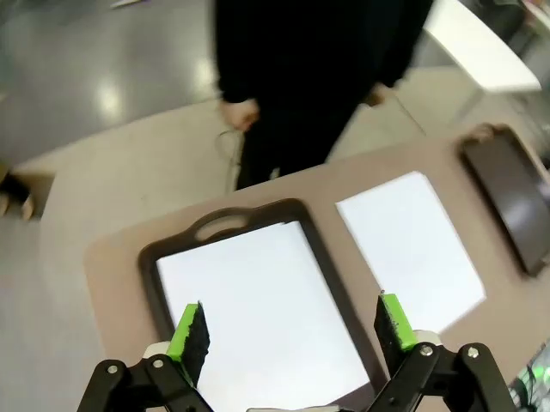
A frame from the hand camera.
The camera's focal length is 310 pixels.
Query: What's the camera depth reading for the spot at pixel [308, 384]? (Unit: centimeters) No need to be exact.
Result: ~43 centimeters
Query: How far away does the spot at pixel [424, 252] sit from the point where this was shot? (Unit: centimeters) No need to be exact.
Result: ~54 centimeters
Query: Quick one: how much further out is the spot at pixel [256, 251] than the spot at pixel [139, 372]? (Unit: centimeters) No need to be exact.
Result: ~41 centimeters
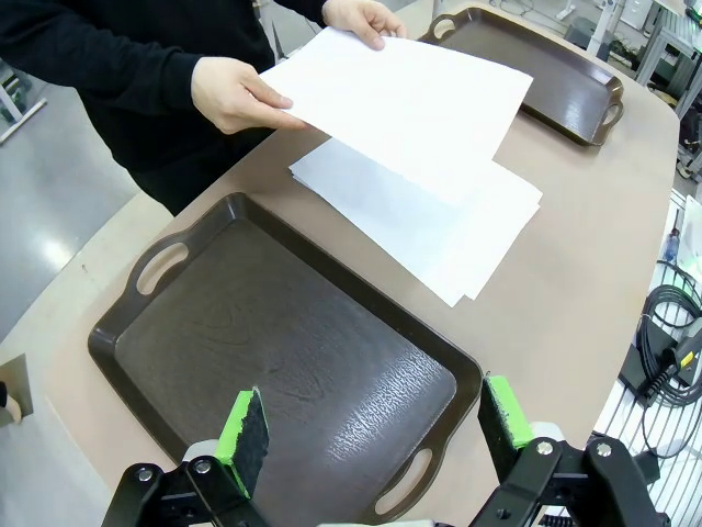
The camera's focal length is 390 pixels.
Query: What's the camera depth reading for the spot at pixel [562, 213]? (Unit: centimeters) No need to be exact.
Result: ~52 centimeters
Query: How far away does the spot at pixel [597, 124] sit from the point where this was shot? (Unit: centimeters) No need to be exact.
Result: ~59 centimeters
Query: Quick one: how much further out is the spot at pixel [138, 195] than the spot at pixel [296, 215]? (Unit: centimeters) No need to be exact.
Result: ~113 centimeters
